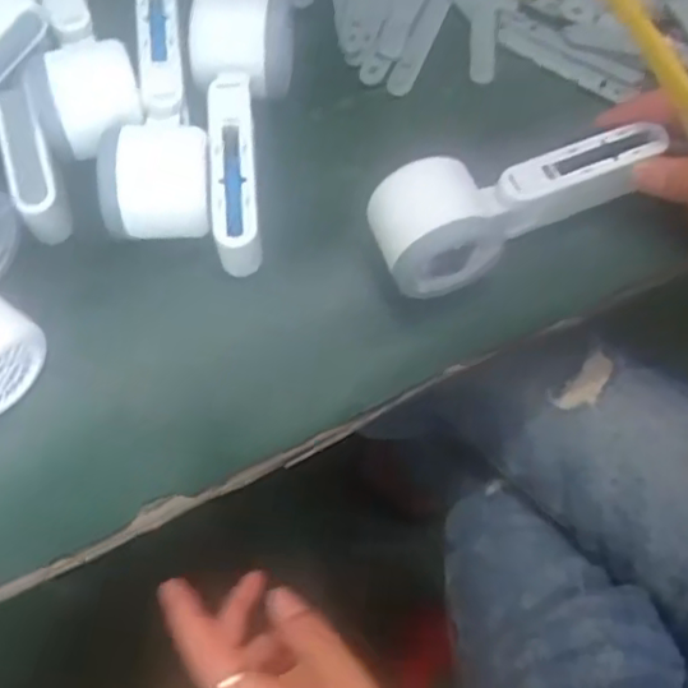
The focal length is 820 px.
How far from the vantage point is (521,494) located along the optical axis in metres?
0.55

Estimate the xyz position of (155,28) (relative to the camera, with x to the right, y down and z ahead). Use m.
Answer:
(-0.107, -0.178, 0.461)

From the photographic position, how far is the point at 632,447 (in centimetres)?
50.4

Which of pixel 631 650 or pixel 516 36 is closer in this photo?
pixel 631 650

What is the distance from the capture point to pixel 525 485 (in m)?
0.55

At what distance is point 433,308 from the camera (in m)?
0.45

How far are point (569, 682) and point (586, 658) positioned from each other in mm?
16

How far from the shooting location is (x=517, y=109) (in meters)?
0.51

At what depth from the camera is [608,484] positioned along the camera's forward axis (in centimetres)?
51.8

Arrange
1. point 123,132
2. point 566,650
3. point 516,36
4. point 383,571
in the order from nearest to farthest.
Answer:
1. point 123,132
2. point 566,650
3. point 516,36
4. point 383,571

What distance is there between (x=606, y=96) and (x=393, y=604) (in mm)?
622

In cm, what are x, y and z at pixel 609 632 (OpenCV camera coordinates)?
(15.2, 16.5, 46.7)

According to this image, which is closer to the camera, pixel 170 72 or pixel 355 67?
pixel 170 72

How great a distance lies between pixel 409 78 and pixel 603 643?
0.35m

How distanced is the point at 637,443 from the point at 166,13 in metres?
0.38

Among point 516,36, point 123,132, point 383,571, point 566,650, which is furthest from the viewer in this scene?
point 383,571

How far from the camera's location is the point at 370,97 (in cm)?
49.9

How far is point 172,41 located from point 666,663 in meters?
0.45

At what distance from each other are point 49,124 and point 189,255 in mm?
105

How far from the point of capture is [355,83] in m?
0.50

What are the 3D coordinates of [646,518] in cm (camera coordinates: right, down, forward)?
(18.7, 10.8, 50.6)

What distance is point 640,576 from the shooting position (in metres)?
0.52

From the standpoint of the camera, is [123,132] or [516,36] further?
[516,36]
